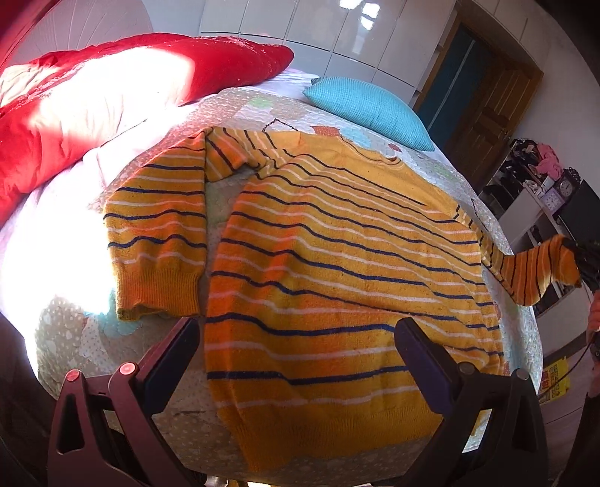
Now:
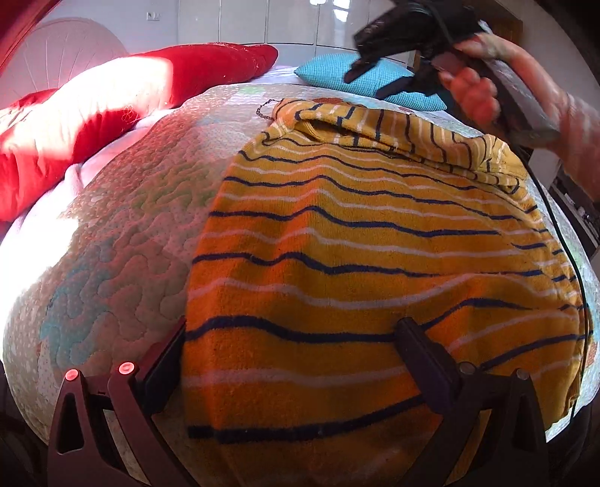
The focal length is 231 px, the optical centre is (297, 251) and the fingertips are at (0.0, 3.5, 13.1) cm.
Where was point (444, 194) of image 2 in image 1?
[391, 246]
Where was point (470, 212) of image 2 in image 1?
[408, 263]
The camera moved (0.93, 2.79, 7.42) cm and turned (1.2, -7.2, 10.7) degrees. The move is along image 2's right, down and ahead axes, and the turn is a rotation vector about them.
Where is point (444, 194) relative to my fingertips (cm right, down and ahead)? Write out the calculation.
In image 1: (391, 246)
Lens distortion: too large to triangulate
Depth by eye ≈ 18.2 cm
Right of the camera ≈ 14.0 cm
Down from the camera ≈ -5.4 cm
Offset = (right, down, depth) - fingertips = (14.0, -5.4, 18.2) - (0.0, 3.5, 13.1) = (14.0, -8.9, 5.1) cm
If I closed now, would that point be between the fingertips? no
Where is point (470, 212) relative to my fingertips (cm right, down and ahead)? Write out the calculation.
In image 1: (408, 263)
Lens distortion: too large to triangulate
Depth by eye ≈ 16.9 cm
Right of the camera ≈ 16.2 cm
Down from the camera ≈ -3.7 cm
Offset = (right, down, depth) - fingertips = (16.2, -3.7, 16.9) - (0.0, 3.5, 13.1) = (16.2, -7.2, 3.8) cm
If I closed now, would that point be between the fingertips? no
